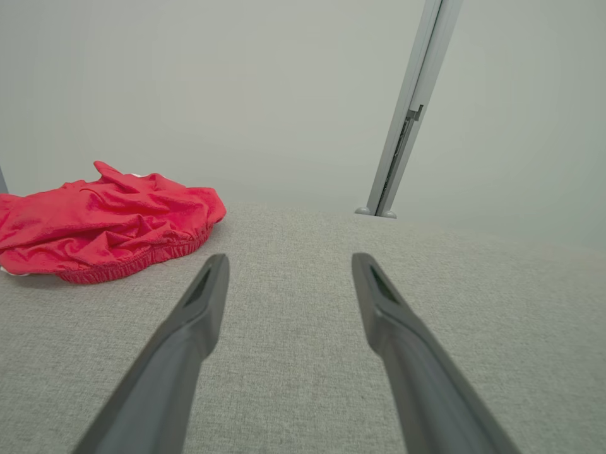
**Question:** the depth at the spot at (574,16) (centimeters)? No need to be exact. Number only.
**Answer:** 61

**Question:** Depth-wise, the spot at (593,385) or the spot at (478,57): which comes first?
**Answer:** spot at (593,385)

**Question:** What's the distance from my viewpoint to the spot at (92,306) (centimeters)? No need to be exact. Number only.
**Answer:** 23

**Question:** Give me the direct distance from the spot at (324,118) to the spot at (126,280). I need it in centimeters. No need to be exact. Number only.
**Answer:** 58

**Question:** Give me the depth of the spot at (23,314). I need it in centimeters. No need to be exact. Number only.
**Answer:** 21

